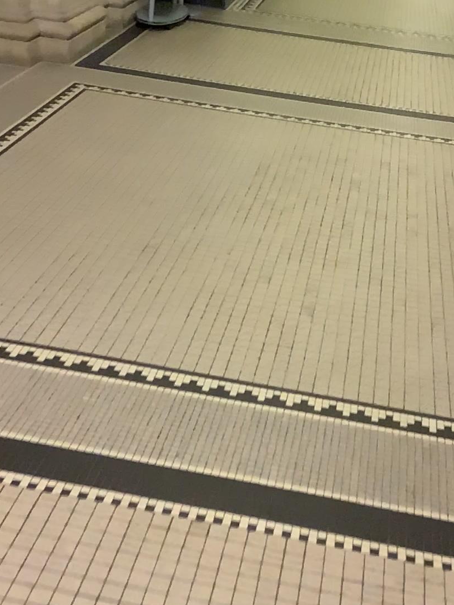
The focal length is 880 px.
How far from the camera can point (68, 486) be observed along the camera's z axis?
210 cm

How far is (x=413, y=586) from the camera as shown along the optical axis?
192cm

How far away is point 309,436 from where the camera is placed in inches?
93.0

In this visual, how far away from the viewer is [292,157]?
423cm

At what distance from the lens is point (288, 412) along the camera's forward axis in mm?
2449

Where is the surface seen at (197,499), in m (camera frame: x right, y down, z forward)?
(-0.07, 0.46, 2.11)

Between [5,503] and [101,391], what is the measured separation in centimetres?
49

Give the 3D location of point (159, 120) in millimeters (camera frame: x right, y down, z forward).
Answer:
(-345, -937, 4515)

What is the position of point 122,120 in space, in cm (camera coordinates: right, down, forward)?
(-53, -92, 446)

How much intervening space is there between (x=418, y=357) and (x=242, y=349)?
21.6 inches

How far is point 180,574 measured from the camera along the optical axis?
1.91 meters

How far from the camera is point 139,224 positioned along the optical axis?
341 cm

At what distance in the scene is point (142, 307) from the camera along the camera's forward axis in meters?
2.86

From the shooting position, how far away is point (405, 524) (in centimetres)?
208
